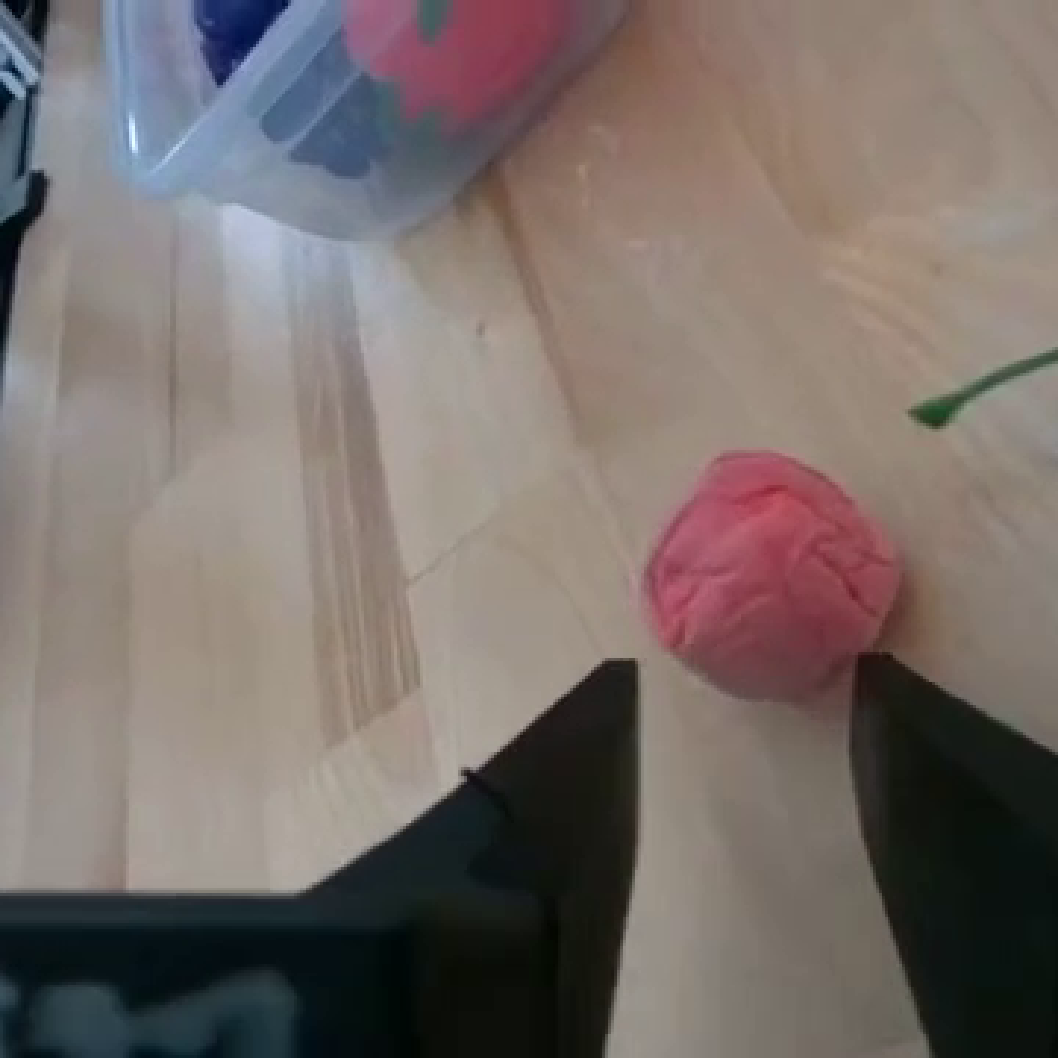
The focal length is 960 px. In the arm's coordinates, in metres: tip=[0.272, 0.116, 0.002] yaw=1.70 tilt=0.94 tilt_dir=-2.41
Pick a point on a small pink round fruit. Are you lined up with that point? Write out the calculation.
Small pink round fruit: at (774, 568)
Going straight down, the gripper lands at: (743, 695)
Offset right in the picture ≈ 0.009 m
Offset up in the picture ≈ 0.012 m
Picture right, in the arm's axes = (cos(yaw), sin(yaw)) = (cos(1.70), sin(1.70)) = (-0.129, 0.992)
Picture up, in the arm's axes = (-sin(yaw), cos(yaw)) = (-0.992, -0.129)
Move = offset right × picture right + offset up × picture up = 0.009 × (-0.129, 0.992) + 0.012 × (-0.992, -0.129) = (-0.013, 0.007) m
Target = tip + move = (0.272, 0.116) + (-0.013, 0.007) = (0.259, 0.123) m
Distance to move = √((-0.013)² + 0.007²) = 0.015 m
Lined up (within 0.02 m)? 0.015 < 0.02, so yes
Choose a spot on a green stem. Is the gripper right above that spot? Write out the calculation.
Green stem: at (936, 409)
Going straight down, the gripper lands at: (743, 695)
Offset right in the picture ≈ 0.021 m
Offset up in the picture ≈ 0.038 m
Picture right, in the arm's axes = (cos(yaw), sin(yaw)) = (cos(1.70), sin(1.70)) = (-0.129, 0.992)
Picture up, in the arm's axes = (-sin(yaw), cos(yaw)) = (-0.992, -0.129)
Move = offset right × picture right + offset up × picture up = 0.021 × (-0.129, 0.992) + 0.038 × (-0.992, -0.129) = (-0.040, 0.016) m
Target = tip + move = (0.272, 0.116) + (-0.040, 0.016) = (0.232, 0.132) m
Distance to move = √((-0.040)² + 0.016²) = 0.043 m
Lined up (within 0.02 m)? 0.043 ≥ 0.02, so no
